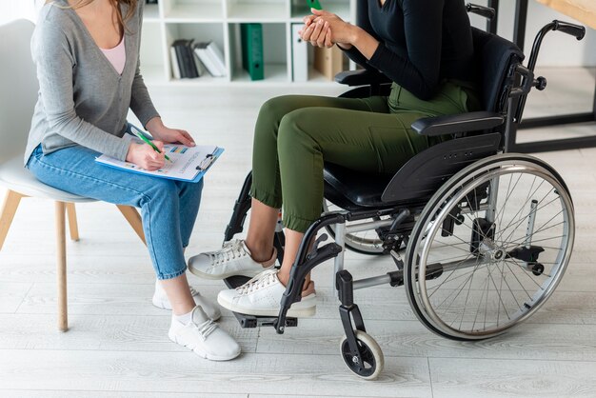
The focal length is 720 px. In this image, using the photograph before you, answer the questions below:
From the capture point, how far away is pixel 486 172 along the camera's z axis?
157 centimetres

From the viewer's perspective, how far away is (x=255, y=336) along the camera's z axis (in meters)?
1.83

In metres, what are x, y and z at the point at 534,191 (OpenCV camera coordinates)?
(0.84, -0.03, 2.55)

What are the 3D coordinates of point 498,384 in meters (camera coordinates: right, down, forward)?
(0.46, 0.43, 1.65)

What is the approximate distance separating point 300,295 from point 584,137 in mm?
1781

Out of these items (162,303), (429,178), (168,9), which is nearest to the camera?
(429,178)

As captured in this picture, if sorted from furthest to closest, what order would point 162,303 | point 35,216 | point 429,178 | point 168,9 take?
point 168,9
point 35,216
point 162,303
point 429,178

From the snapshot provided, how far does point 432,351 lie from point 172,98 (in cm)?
229

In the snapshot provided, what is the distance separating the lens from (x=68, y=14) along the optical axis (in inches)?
62.4

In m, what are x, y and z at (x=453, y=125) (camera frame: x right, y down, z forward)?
(0.33, -0.16, 1.54)

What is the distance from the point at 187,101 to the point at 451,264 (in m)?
2.17

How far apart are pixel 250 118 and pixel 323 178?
1.77 m

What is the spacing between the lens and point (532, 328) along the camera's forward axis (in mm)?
1848

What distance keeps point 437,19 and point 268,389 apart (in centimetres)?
92

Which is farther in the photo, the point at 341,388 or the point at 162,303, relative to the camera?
the point at 162,303

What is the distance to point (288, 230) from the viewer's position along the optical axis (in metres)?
1.66

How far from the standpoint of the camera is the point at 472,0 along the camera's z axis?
3.89 metres

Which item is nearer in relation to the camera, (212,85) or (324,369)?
(324,369)

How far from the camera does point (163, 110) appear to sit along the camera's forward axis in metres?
3.45

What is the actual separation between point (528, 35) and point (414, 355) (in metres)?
2.68

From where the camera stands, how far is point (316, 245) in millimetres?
1591

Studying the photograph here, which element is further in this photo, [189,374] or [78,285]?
[78,285]

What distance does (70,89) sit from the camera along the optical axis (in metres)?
1.61
